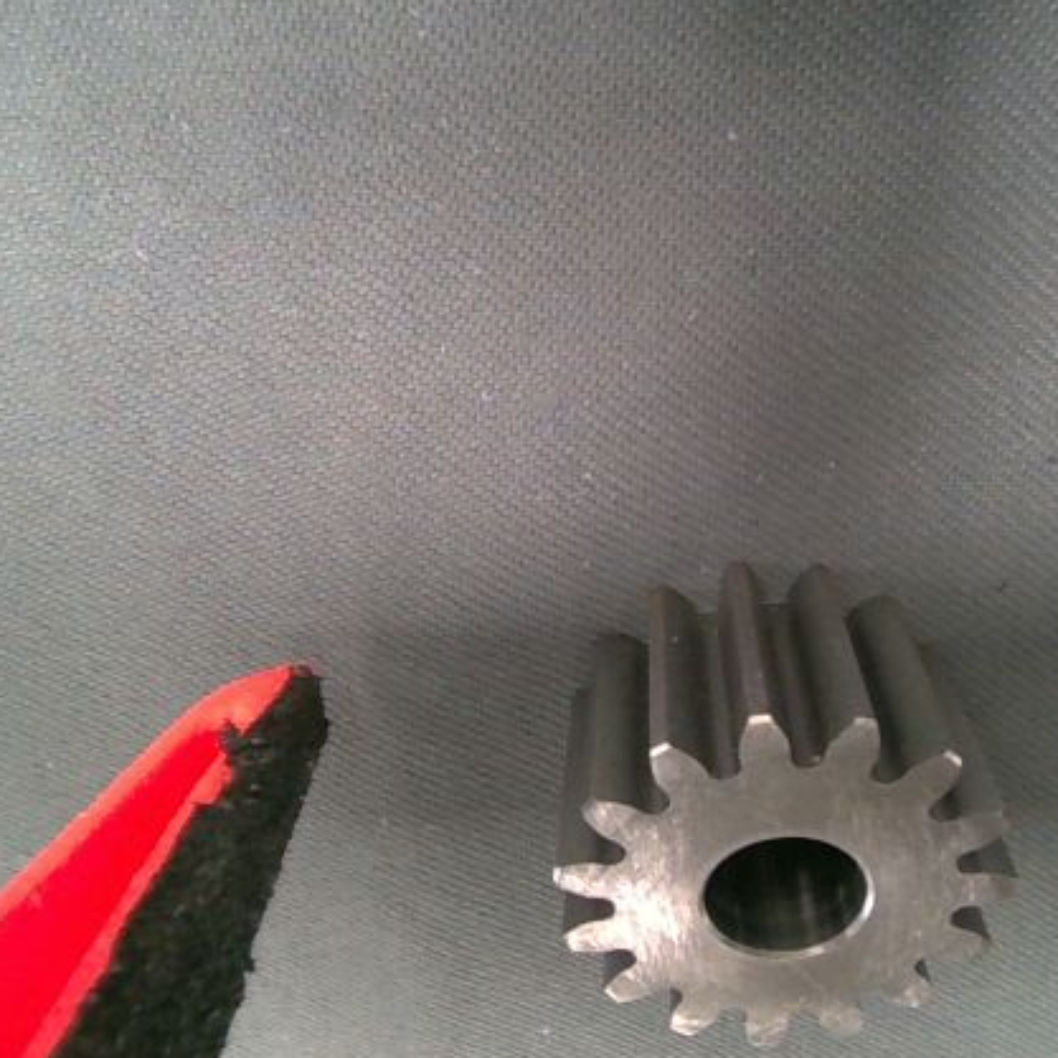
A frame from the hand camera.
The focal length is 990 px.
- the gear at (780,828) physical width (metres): 0.038
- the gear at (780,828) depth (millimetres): 83
